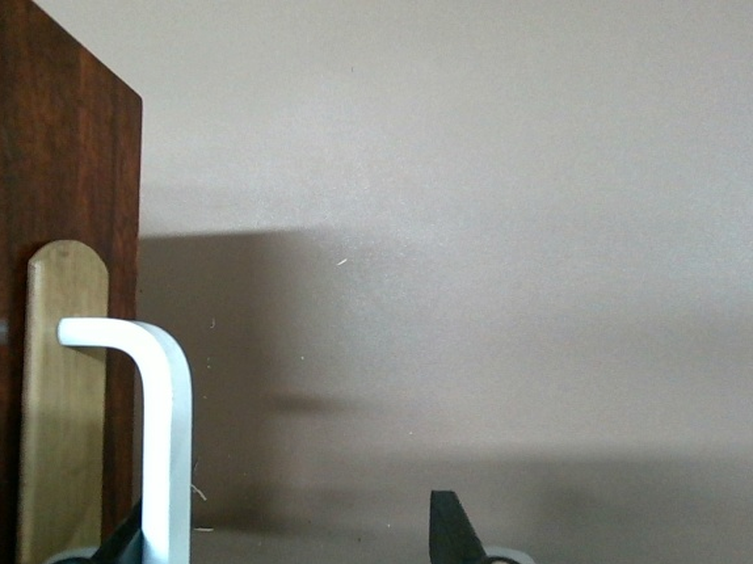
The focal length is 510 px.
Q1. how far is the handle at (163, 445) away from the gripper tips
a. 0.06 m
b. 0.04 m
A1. a. 0.06 m

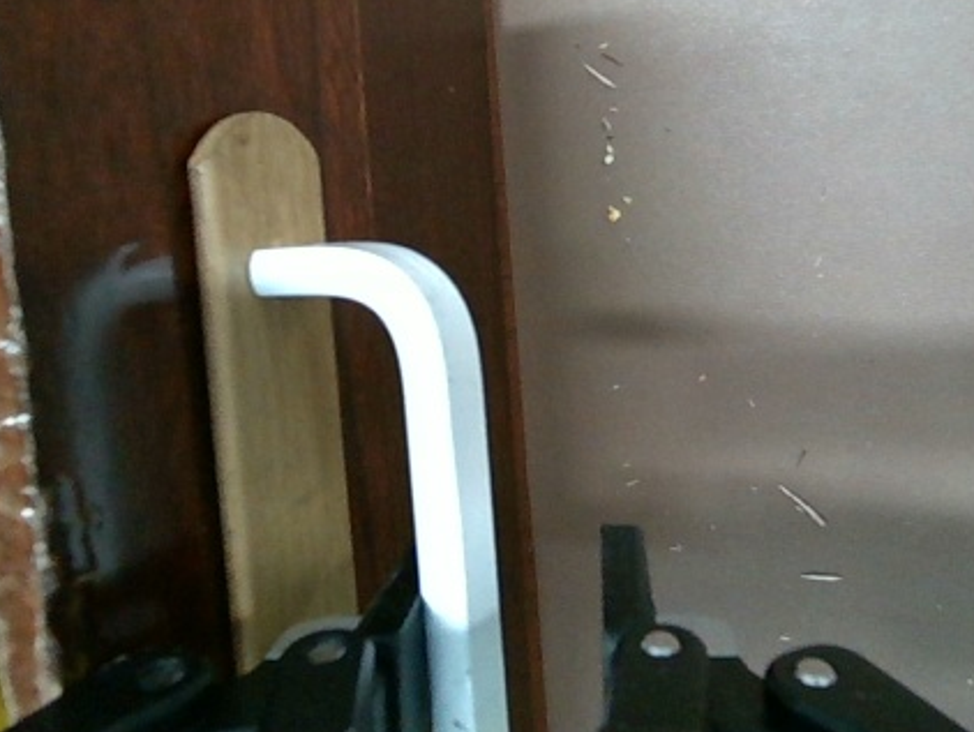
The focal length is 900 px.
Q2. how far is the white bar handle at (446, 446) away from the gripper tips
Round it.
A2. 0.05 m

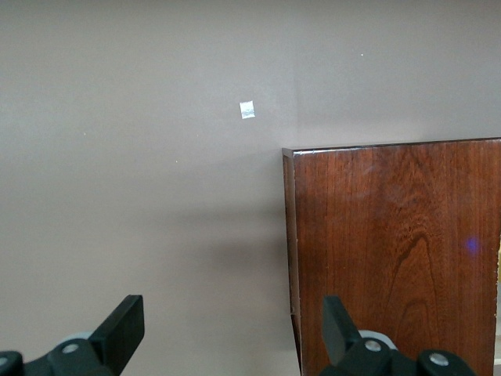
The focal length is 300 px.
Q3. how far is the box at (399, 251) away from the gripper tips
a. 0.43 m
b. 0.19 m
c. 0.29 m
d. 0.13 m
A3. c. 0.29 m

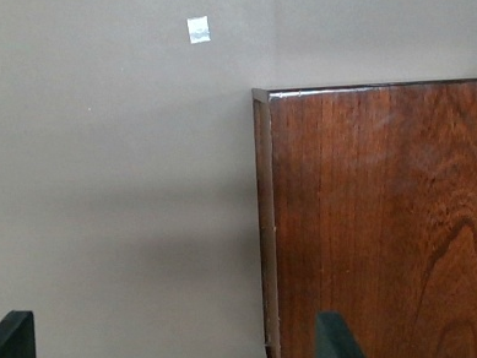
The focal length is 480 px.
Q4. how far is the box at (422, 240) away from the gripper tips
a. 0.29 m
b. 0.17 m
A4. a. 0.29 m

